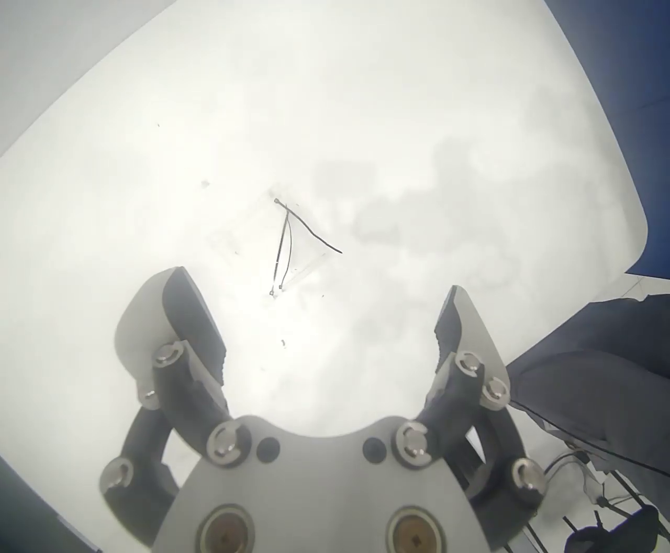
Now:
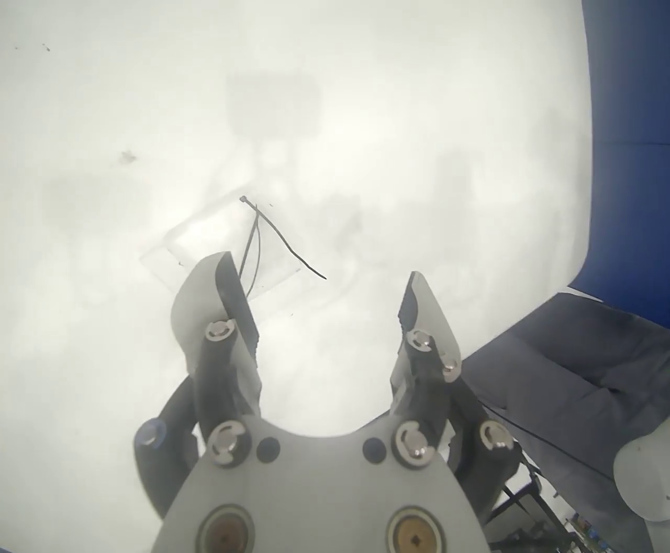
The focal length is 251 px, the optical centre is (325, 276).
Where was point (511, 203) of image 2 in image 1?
[526, 178]
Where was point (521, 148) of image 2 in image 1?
[520, 128]
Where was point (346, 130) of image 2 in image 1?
[349, 141]
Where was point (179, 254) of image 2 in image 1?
[235, 245]
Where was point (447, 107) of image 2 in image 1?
[433, 108]
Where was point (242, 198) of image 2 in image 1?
[275, 200]
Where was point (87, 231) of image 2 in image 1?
[177, 233]
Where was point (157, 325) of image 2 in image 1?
[219, 304]
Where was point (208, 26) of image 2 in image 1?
[248, 95]
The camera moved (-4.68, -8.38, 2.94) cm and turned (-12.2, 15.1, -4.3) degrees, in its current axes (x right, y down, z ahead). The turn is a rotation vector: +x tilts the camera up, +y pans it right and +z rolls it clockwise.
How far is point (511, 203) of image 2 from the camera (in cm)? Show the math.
Same point in image 1: (526, 178)
Lens distortion: too large to triangulate
Depth by eye ≈ 29.2 cm
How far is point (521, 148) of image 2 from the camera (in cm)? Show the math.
Same point in image 1: (520, 128)
Lens distortion: too large to triangulate
Depth by eye ≈ 26.8 cm
